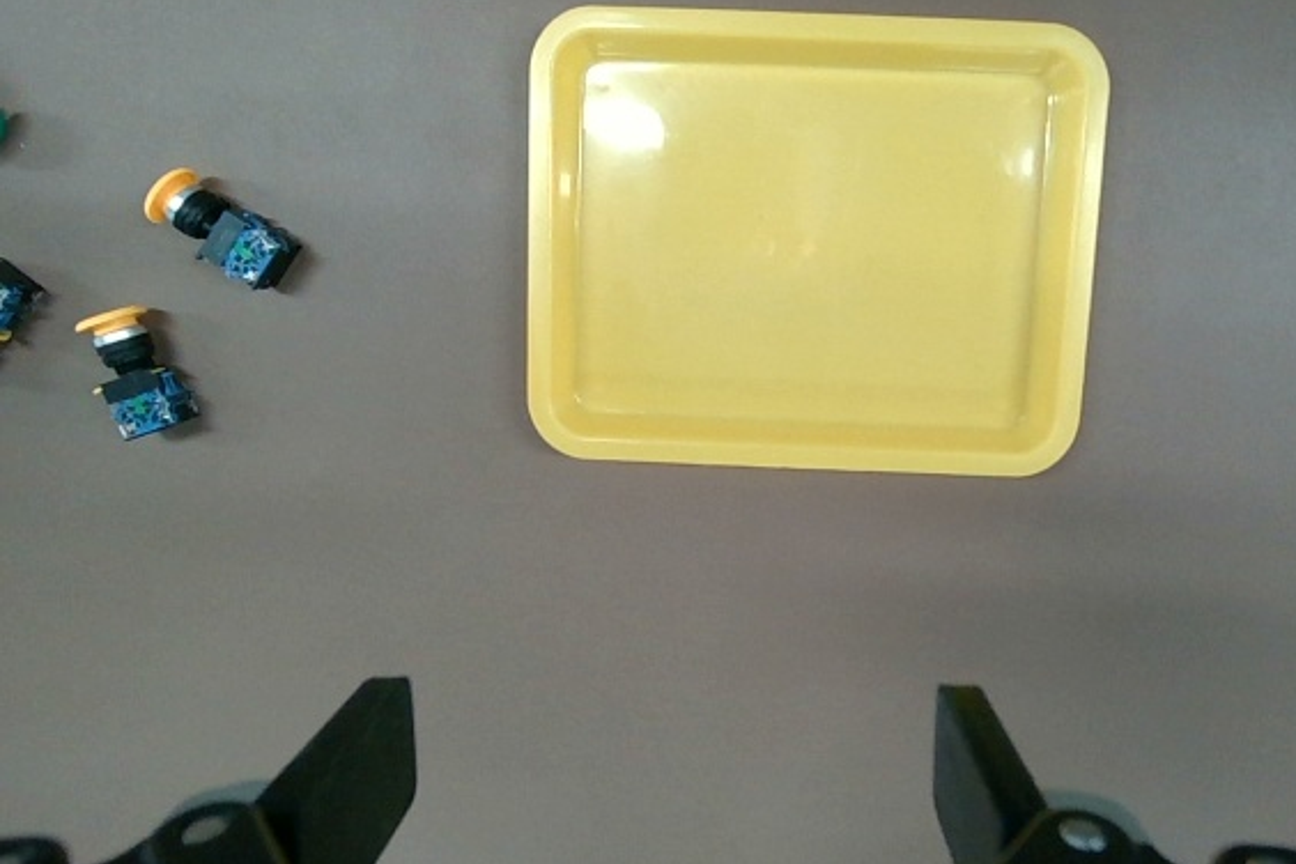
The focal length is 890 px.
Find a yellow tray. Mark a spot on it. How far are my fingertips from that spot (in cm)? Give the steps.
Where the fingertips would meet: pixel (682, 704), depth ≈ 16.4 cm
Yellow tray: pixel (814, 226), depth ≈ 55.1 cm
Forward = object depth - fingertip depth = 55.1 - 16.4 = 38.7 cm
Right of the fingertips ≈ 5.6 cm
Down from the fingertips ≈ -15.5 cm
Distance = sqrt(forward^2 + right^2 + down^2) = sqrt(38.7^2 + 5.6^2 + (-15.5)^2) = 42.1 cm
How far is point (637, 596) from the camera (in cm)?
58.3
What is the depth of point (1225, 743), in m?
0.590
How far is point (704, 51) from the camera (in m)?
0.530
